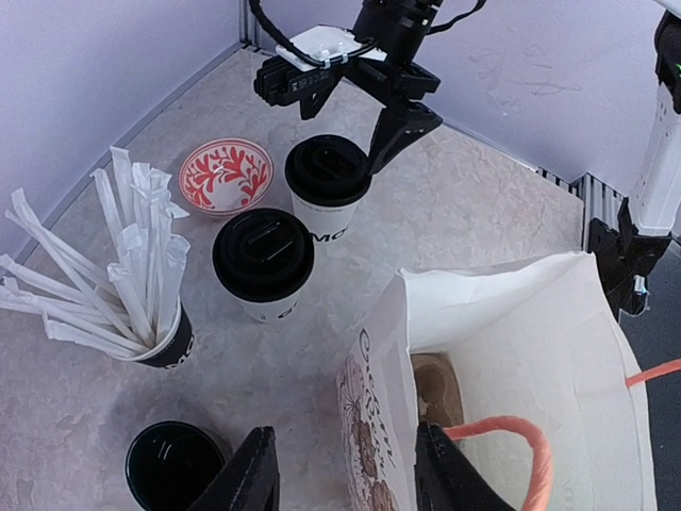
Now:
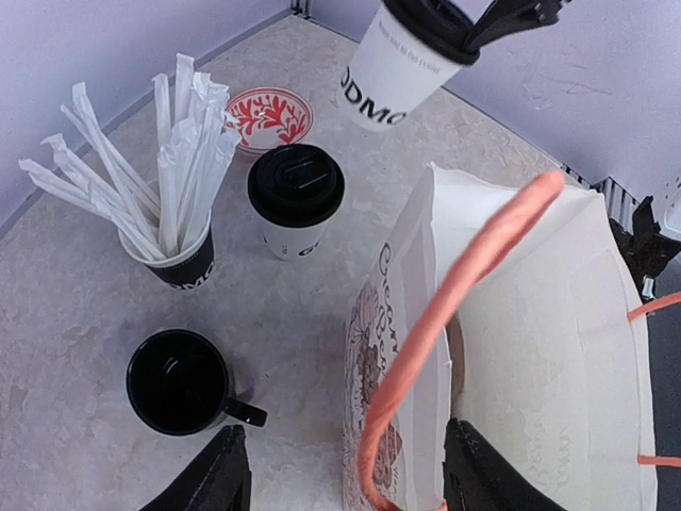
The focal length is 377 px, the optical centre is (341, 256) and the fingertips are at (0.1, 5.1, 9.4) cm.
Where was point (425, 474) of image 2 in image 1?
out of view
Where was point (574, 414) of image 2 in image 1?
[576, 471]
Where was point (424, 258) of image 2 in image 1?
[401, 372]
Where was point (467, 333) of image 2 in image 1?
[461, 377]
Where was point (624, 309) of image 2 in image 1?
[621, 375]
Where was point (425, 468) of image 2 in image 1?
out of view
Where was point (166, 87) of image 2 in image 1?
[106, 181]
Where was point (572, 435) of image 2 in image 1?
[576, 488]
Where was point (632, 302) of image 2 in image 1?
[630, 369]
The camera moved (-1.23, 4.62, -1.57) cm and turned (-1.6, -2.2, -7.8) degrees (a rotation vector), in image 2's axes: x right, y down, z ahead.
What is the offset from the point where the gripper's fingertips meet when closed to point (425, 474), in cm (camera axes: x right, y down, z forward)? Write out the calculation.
In image 1: out of view, so can't triangulate
Estimated depth ≈ 12.3 cm
Right of the camera ≈ 3.1 cm
Down from the camera ≈ 8.2 cm
From the fingertips = (right, down, depth) - fingertips = (3.1, 8.2, 12.3) - (0.1, 5.1, 9.4) = (3.0, 3.1, 2.9) cm
Would closing now pinch that exact spot? no
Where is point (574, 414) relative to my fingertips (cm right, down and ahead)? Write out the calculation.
In image 1: (576, 471)
Lens distortion: too large to triangulate
Estimated depth ≈ 18.2 cm
Right of the camera ≈ 13.9 cm
Down from the camera ≈ 9.5 cm
From the fingertips = (right, down, depth) - fingertips = (13.9, 9.5, 18.2) - (0.1, 5.1, 9.4) = (13.8, 4.4, 8.8) cm
Would closing now pinch that exact spot? no
